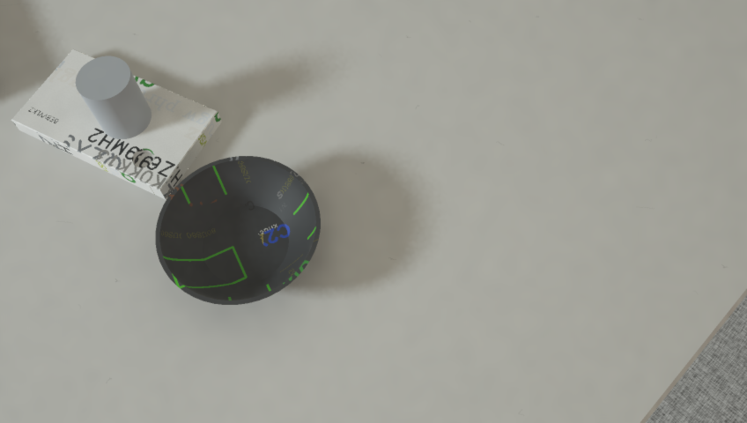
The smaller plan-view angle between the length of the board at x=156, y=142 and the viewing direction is 59 deg.
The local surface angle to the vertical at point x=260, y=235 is 90 deg.
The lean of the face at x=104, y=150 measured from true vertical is 90 deg.
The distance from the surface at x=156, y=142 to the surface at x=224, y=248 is 7.7 cm.
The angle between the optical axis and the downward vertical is 27 deg.
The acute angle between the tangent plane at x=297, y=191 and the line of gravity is 33 deg.
